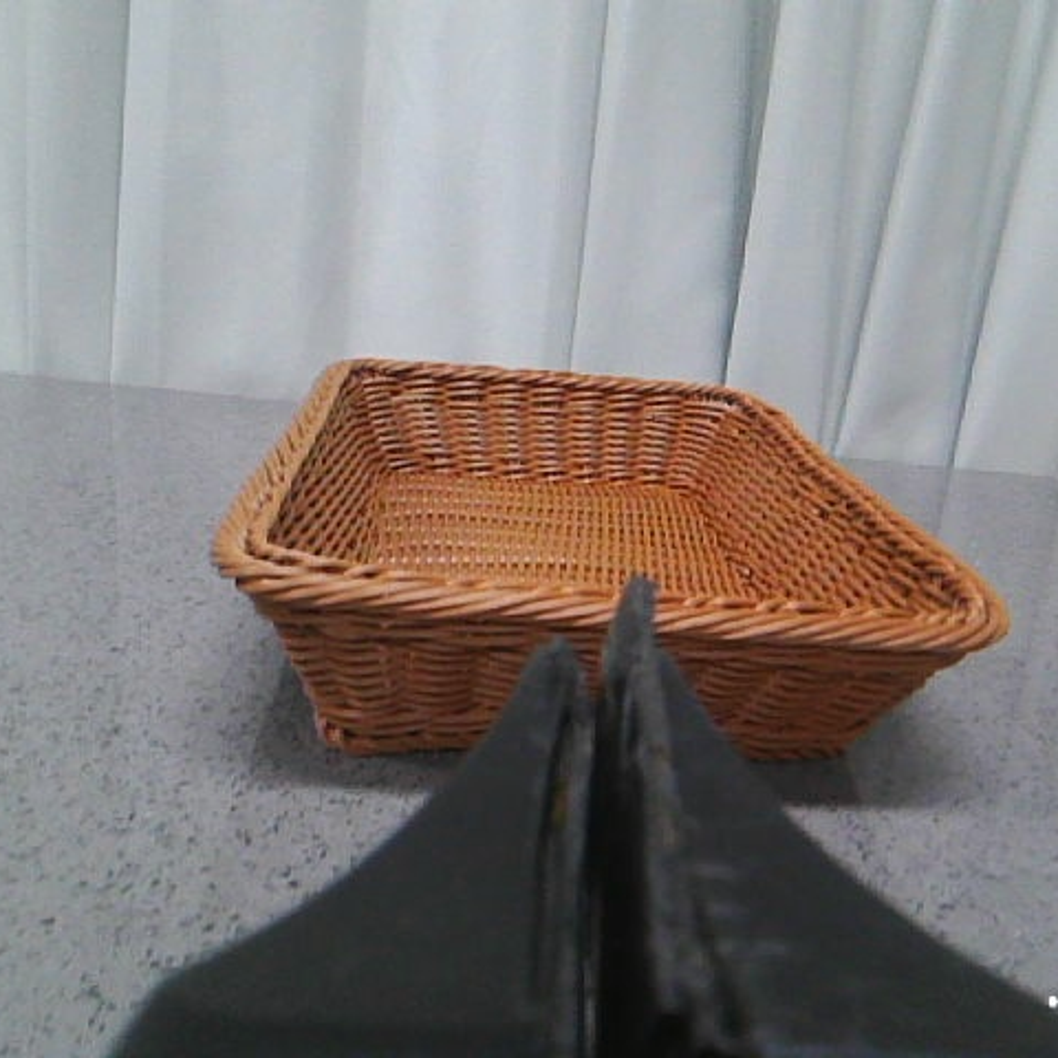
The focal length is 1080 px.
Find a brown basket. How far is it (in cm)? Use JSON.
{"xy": [444, 516], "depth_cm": 52.9}
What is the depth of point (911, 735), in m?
0.391
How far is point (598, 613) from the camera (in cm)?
29.6
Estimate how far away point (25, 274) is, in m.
0.729
